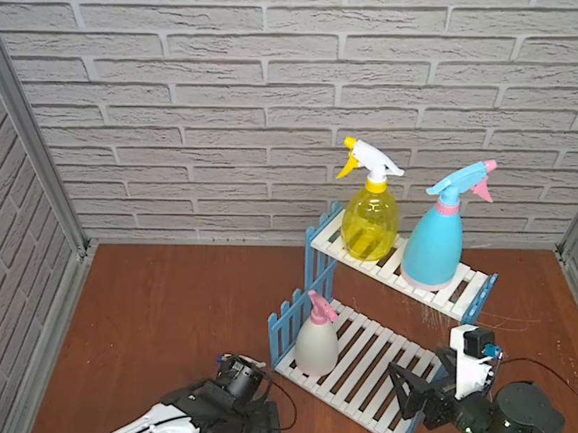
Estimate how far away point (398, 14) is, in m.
0.861
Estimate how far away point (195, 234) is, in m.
1.251
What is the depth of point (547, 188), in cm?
114.8
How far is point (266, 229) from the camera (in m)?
1.240
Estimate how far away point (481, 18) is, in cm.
86.4
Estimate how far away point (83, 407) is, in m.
0.958
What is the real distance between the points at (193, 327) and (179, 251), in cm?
23.6
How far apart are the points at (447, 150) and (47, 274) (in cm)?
90.8
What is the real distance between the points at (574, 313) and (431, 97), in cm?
56.1
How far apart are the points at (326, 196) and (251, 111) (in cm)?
25.5
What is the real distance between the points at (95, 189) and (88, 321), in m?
0.301
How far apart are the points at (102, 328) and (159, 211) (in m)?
0.302
